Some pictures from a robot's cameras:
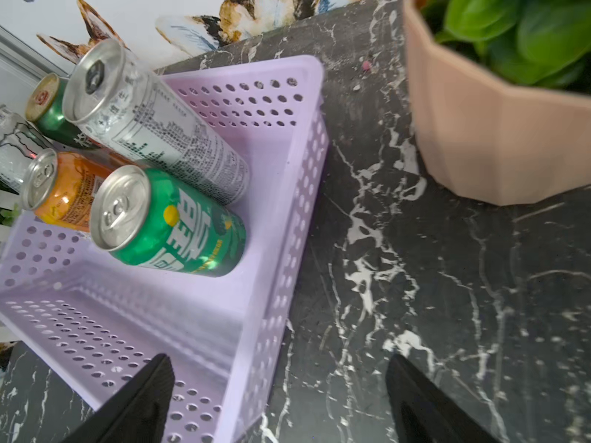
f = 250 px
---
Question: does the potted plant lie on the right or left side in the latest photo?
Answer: Right

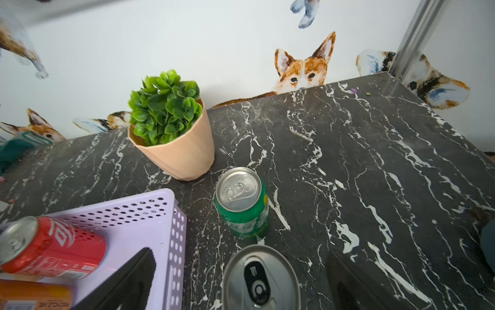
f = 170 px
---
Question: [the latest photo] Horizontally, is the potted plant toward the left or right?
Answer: Left

